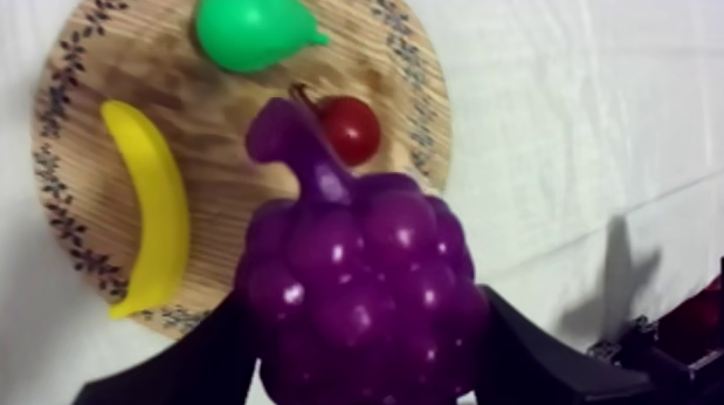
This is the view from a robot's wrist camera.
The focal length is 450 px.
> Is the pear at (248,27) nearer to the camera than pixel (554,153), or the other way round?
The pear at (248,27) is nearer.
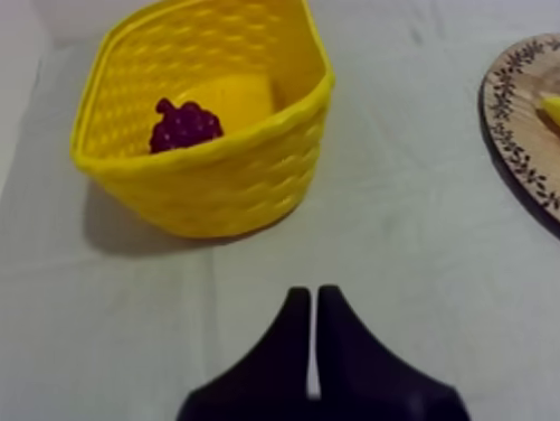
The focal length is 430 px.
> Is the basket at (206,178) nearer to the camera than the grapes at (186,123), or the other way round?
The basket is nearer.
